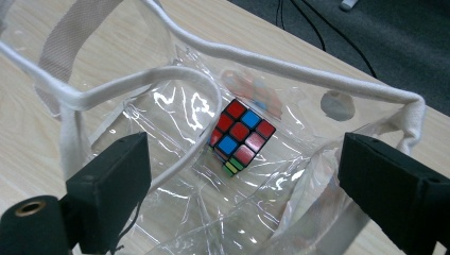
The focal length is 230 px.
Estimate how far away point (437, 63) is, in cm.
125.6
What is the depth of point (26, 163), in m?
0.268
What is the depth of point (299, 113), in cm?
32.4
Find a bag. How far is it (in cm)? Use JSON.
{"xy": [115, 61], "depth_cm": 34.0}
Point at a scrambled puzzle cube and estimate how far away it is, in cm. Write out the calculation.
Location: (242, 132)
Edge pixels: (218, 124), (256, 154)
Size in the image = √((256 − 218)² + (154 − 124)²) = 48 px
Real size ≈ 5.0 cm
Distance = focal length × real size / size in the image = 230 × 5.0 / 48 = 24.0 cm
